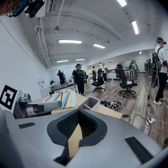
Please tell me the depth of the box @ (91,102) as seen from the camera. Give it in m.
0.32 m

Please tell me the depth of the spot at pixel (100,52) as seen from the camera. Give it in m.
4.55 m

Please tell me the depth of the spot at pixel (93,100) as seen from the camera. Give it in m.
0.30 m

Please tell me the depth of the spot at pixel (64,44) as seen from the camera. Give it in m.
3.07 m

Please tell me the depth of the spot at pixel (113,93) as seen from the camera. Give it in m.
1.94 m

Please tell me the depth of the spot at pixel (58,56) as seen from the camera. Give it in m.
4.26 m

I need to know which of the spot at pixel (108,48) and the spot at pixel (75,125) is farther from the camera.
the spot at pixel (108,48)

